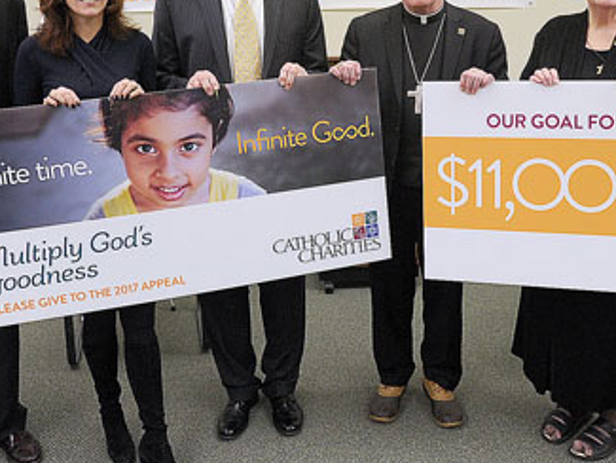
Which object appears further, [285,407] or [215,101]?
[285,407]

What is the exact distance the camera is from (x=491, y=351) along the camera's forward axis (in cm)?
323

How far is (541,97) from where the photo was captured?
2.05 m

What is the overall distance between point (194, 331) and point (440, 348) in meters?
1.43

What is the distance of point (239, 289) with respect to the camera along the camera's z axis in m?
2.53

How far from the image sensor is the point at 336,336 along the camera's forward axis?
345cm

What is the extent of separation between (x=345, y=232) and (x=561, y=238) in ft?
2.09

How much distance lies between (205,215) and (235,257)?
0.15 metres

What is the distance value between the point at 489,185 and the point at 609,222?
0.35 metres

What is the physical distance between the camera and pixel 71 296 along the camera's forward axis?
2.12 meters

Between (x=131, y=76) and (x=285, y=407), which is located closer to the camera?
(x=131, y=76)

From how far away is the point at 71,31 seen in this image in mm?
2128

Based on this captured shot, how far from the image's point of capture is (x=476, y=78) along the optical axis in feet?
6.80

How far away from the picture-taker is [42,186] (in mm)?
2042

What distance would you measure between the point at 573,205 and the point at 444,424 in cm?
94

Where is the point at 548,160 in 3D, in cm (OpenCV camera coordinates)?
(68, -20, 207)

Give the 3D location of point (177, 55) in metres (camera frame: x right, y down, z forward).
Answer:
(-0.41, -0.55, 2.38)

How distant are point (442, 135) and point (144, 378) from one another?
1.12m

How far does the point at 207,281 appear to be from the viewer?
7.28ft

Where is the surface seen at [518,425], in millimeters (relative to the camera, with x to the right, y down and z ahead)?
(732, 675, 2599)
